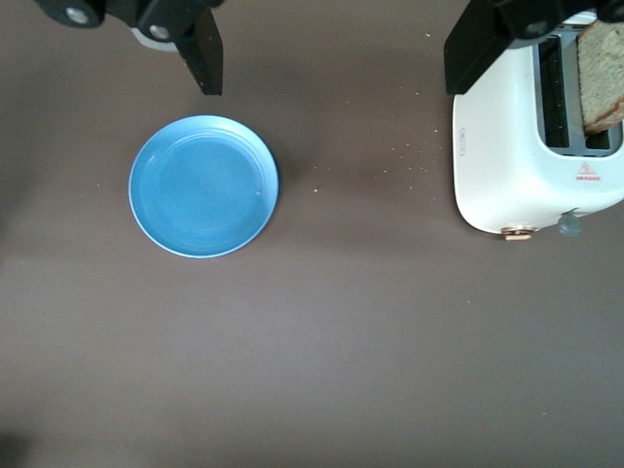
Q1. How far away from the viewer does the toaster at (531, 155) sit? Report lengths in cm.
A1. 37.6

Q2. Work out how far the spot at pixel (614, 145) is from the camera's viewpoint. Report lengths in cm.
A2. 38.2

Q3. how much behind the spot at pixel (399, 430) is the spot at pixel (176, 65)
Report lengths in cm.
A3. 7.7

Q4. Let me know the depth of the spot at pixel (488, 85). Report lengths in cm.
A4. 44.1

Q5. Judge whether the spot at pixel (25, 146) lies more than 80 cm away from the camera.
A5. Nope.

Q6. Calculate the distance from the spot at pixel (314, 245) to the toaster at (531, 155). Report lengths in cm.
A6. 27.5

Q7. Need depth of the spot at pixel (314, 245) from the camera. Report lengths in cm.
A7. 51.9

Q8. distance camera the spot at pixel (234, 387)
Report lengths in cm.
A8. 48.5

